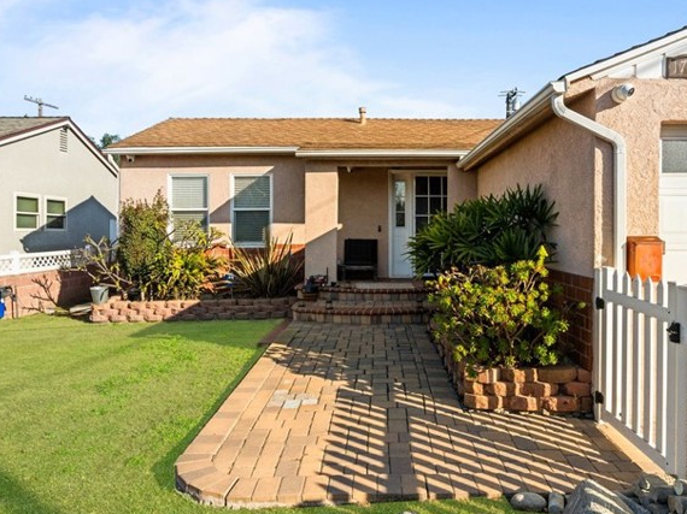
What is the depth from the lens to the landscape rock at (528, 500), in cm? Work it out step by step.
Edges: (509, 500), (547, 503)
Physical size across the line of sight ~ 24.4 cm
Size in the image = sqrt((547 - 509)**2 + (503 - 500)**2) = 38 px
Focal length ~ 580 px
Distance = focal length * physical size / size in the image = 580 * 24.4 / 38 = 372.4 cm
